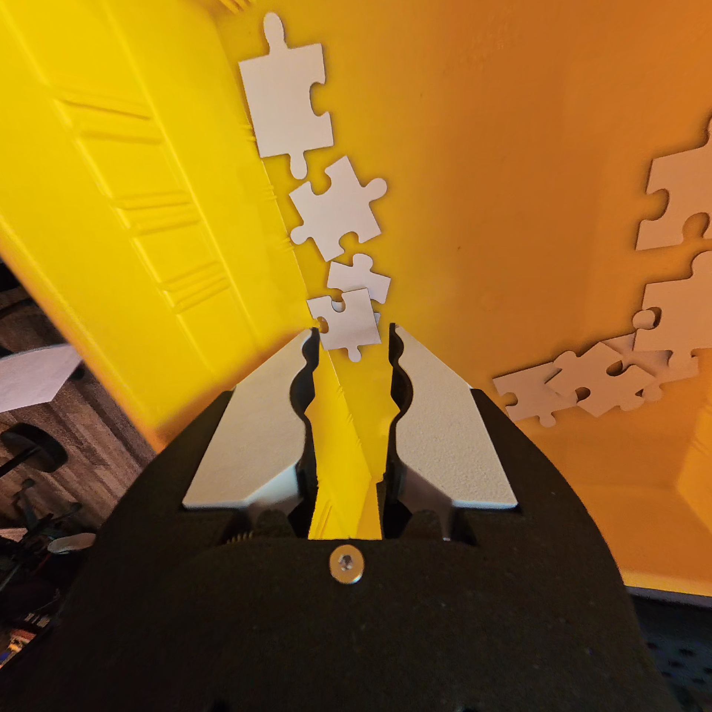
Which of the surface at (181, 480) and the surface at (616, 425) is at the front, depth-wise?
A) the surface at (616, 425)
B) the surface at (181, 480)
B

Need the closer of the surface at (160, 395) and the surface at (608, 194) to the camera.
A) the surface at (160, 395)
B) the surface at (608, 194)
A

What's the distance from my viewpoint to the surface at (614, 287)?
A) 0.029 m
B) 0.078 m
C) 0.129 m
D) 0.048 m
C

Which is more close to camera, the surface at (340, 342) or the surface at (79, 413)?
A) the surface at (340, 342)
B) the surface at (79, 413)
A

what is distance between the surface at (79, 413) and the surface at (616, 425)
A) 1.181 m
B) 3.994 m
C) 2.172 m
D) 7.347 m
C

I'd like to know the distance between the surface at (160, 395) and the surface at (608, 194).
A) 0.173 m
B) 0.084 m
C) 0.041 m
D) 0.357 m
A

